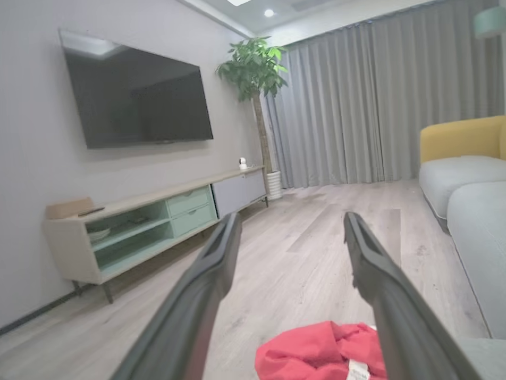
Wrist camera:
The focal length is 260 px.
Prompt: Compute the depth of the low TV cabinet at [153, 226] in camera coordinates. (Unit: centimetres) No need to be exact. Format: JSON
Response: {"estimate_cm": 171}

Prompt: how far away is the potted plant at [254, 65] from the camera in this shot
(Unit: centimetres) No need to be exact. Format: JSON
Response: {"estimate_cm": 294}

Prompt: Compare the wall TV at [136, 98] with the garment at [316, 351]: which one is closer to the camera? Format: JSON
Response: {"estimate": "garment"}

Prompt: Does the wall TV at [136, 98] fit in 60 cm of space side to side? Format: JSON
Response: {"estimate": false}

